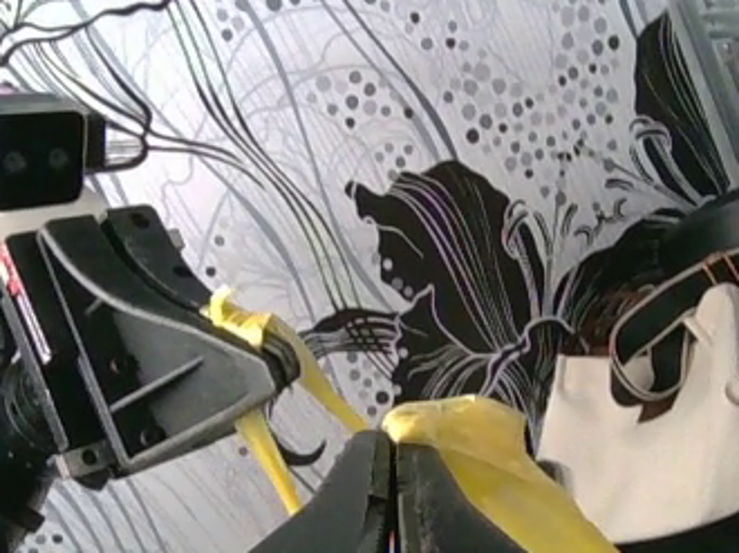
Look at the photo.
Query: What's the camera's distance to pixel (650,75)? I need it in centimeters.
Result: 93.5 centimeters
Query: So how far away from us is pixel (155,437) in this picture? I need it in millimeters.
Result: 307 millimeters
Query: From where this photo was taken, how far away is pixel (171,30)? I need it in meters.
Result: 0.773 meters
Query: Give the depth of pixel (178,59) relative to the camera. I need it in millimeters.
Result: 779 millimeters
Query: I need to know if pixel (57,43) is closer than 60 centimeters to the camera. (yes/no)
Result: no
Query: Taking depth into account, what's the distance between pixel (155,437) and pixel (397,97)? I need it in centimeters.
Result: 59.8 centimeters
